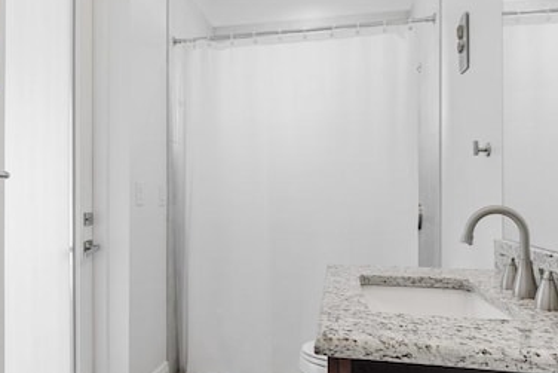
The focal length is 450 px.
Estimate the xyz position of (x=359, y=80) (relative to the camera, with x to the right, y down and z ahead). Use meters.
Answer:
(0.41, -0.54, 2.39)

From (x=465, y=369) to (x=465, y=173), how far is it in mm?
1310

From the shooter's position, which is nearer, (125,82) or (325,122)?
(125,82)

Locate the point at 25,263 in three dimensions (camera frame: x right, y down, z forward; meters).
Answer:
(-0.90, 0.28, 1.51)

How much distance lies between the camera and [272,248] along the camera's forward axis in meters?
2.43

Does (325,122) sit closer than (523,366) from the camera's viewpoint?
No

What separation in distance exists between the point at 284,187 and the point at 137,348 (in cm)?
110

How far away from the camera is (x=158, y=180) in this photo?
2.30 meters

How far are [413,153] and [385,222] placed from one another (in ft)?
1.22

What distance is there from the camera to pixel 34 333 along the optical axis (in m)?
1.54

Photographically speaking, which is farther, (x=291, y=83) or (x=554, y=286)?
(x=291, y=83)

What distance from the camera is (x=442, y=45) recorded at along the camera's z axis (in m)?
2.29

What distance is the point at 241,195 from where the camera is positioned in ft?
8.02

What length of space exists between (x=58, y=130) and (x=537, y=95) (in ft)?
5.31

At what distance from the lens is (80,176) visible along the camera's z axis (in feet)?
6.00

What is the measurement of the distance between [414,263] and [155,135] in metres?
1.47

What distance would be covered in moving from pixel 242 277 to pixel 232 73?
1.12 meters

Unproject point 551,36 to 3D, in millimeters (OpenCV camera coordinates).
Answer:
(665, -368, 1180)

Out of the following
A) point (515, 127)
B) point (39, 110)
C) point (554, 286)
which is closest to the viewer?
point (554, 286)

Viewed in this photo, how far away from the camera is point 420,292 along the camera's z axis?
4.39 ft

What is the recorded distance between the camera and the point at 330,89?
7.90 ft

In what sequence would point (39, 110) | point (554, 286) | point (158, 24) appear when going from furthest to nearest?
point (158, 24) → point (39, 110) → point (554, 286)

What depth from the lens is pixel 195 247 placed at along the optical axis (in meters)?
2.46
